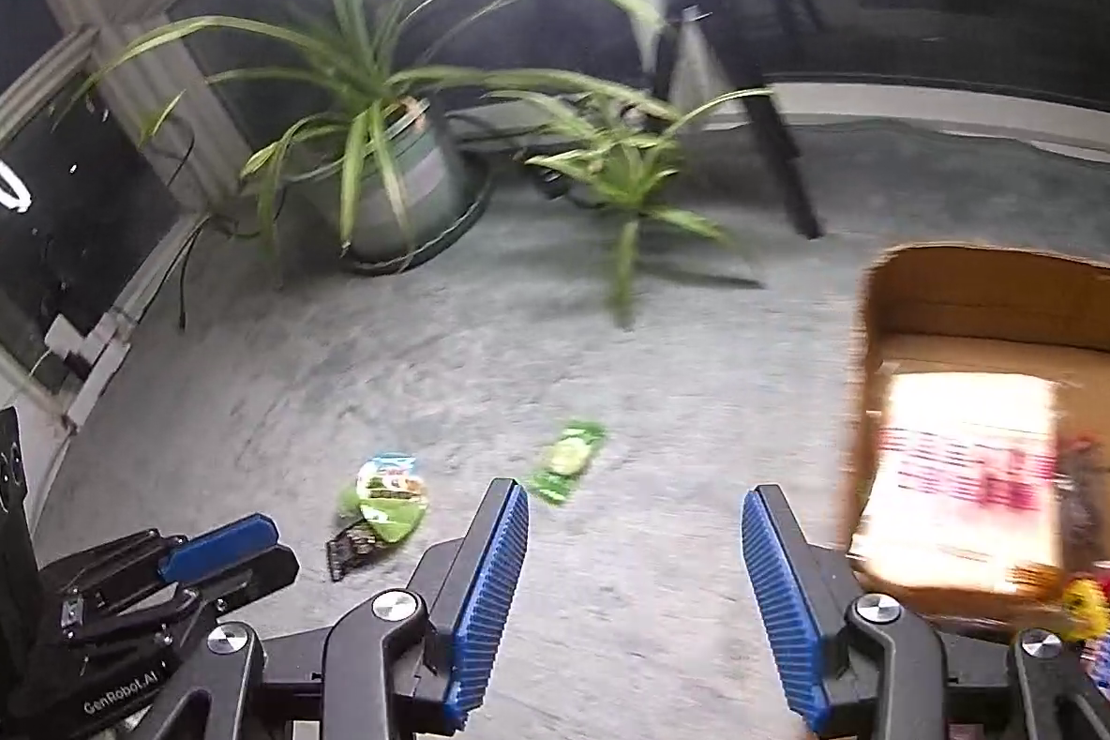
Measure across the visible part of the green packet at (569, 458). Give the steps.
Real size ≈ 4.9 cm
Edge pixels: (542, 497), (594, 423)
Size in the image = √((594 - 542)² + (497 - 423)²) = 90 px
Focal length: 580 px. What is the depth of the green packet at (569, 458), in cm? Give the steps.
Depth = focal length · real size / size in the image = 580 · 4.9 / 90 = 31.6 cm
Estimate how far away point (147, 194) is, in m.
0.622
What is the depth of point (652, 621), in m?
0.242
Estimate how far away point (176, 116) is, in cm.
58.3
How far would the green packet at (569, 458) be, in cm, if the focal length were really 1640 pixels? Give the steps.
Depth = focal length · real size / size in the image = 1640 · 4.9 / 90 = 89.3 cm
